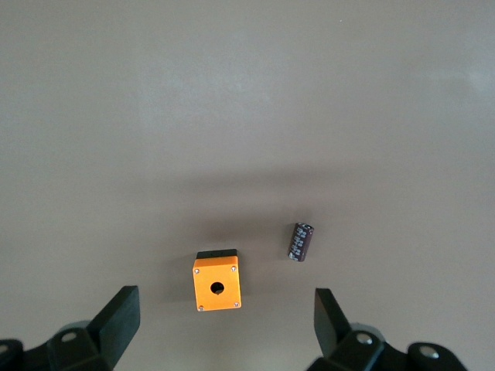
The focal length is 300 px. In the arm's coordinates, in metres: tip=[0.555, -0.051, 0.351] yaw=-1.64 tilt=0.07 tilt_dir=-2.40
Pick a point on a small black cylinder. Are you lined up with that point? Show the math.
Small black cylinder: pixel (303, 231)
Going straight down, the gripper lands at: (231, 188)
Offset right in the image ≈ 0.122 m
Offset up in the image ≈ -0.073 m
Image right, in the arm's axes = (cos(yaw), sin(yaw)) = (cos(-1.64), sin(-1.64)) = (-0.069, -0.998)
Image up, in the arm's axes = (-sin(yaw), cos(yaw)) = (0.998, -0.069)
Move = offset right · image right + offset up · image up = 0.122 · (-0.069, -0.998) + (-0.073) · (0.998, -0.069) = (-0.081, -0.117) m
New position = tip + move = (0.555, -0.051) + (-0.081, -0.117) = (0.474, -0.168) m
Length of the move = √((-0.081)² + (-0.117)²) = 0.142 m
Lined up (within 0.02 m)? 0.142 ≥ 0.02, so no
